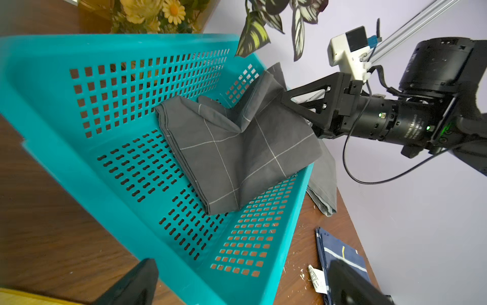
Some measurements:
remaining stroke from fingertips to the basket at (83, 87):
10.1 centimetres
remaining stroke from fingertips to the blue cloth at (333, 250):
21.1 centimetres
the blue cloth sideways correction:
Right: 22.1 centimetres
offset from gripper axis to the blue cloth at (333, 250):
Right: 22.1 centimetres, then down: 28.6 centimetres
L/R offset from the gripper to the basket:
Left: 14.3 centimetres
